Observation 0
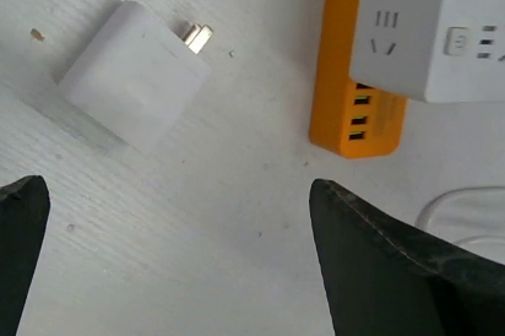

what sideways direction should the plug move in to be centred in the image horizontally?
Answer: right
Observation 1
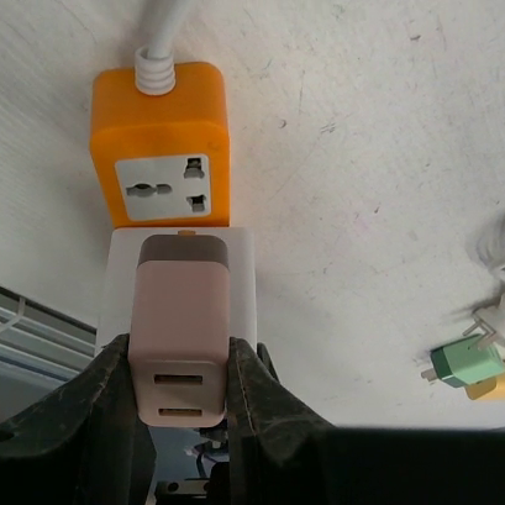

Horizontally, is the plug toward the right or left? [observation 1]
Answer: right
